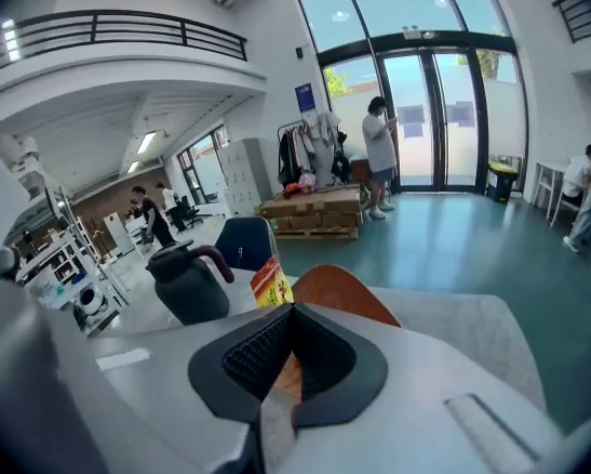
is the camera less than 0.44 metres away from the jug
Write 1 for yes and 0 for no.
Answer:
1
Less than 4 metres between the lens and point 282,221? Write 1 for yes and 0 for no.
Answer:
1
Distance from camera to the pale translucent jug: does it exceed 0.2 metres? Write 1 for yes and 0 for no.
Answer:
This image doesn't seem to have a pale translucent jug in it.
